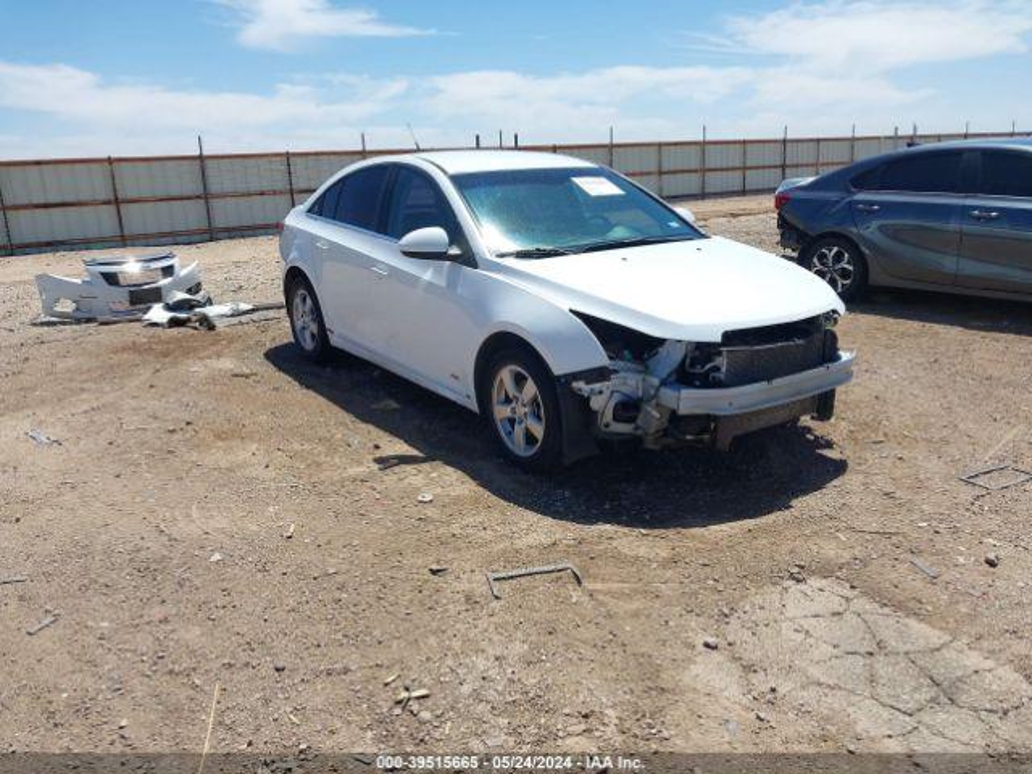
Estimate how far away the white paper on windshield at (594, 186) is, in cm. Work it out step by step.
Edge pixels: (571, 179), (624, 193)
True size ≈ 35.2 cm
Size in pixels = √((624 − 571)² + (193 − 179)²) = 55 px
Focal length ≈ 890 px
Depth = focal length × true size / size in pixels = 890 × 35.2 / 55 = 569.6 cm
